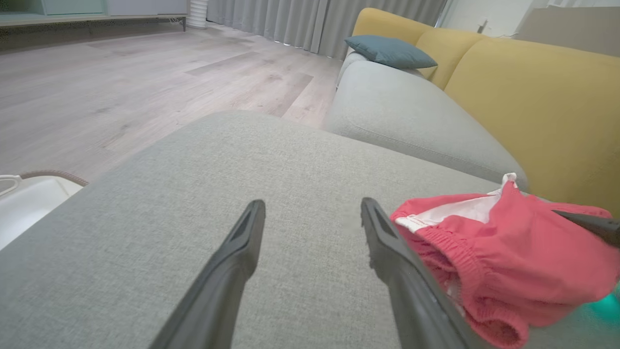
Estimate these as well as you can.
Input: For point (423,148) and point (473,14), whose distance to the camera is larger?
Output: It's point (473,14).
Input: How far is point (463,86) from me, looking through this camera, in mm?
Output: 1272 mm, roughly.
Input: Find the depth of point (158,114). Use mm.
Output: Its depth is about 1096 mm.
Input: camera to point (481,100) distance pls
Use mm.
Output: The camera is 1066 mm from point (481,100).
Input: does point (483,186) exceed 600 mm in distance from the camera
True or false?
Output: False
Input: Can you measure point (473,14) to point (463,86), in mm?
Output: Around 1459 mm, point to point.
